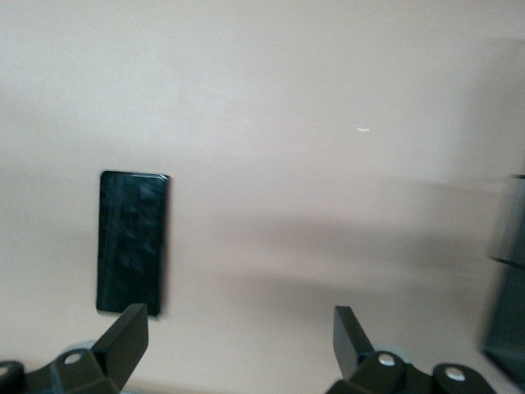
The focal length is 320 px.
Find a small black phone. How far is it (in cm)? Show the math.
Pixel: (134, 197)
Opposite edges: (98, 241), (164, 245)
Apparent size = √((164 - 98)² + (245 - 241)²) = 66 px
True size ≈ 7.3 cm
Distance = focal length × true size / apparent size = 320 × 7.3 / 66 = 35.4 cm
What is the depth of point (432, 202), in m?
0.327
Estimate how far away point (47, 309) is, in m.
0.359
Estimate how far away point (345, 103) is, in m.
0.319
